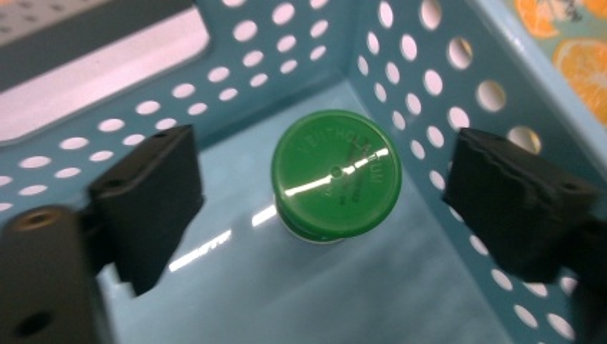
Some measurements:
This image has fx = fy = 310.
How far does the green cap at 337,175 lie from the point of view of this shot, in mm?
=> ~93 mm.
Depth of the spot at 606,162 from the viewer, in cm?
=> ~6.8 cm.
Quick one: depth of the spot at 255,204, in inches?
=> ~5.7 in.
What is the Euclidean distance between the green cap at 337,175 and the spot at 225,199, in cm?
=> ~7.0 cm.
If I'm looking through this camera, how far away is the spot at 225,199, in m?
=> ~0.144 m.
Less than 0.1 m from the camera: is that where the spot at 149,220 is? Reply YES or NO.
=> YES.
